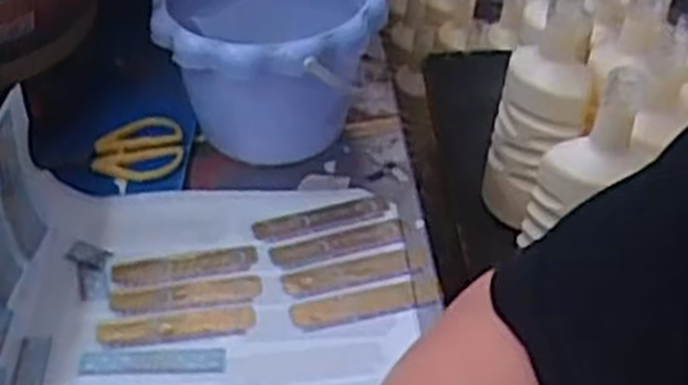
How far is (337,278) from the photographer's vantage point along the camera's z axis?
586 millimetres

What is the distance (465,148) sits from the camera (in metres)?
1.216

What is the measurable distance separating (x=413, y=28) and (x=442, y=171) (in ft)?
1.154

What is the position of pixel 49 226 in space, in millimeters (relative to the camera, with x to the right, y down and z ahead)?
(-190, 22, 597)

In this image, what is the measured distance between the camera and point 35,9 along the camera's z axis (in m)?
0.574

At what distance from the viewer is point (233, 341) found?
21.53 inches

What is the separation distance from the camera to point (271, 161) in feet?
2.196

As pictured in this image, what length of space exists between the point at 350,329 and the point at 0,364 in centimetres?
20.3

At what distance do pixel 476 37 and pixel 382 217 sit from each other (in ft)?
2.987

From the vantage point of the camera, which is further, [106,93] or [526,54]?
[526,54]

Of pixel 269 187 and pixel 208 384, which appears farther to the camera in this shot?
pixel 269 187

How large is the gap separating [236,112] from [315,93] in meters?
0.054

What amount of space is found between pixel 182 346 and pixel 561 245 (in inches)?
10.30

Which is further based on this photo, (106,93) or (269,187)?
(106,93)

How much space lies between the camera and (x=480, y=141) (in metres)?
1.205

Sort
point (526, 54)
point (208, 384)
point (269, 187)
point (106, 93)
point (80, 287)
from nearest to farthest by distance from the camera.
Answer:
1. point (208, 384)
2. point (80, 287)
3. point (269, 187)
4. point (106, 93)
5. point (526, 54)

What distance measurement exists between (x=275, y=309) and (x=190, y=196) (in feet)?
0.384

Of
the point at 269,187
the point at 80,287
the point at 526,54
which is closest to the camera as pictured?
the point at 80,287

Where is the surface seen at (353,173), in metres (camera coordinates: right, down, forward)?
(0.006, -0.013, 0.667)

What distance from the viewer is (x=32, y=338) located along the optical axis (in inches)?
21.49

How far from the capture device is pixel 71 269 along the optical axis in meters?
0.589

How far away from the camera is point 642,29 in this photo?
0.900 m

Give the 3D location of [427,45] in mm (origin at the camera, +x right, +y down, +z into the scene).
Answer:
(130, -234, 1519)
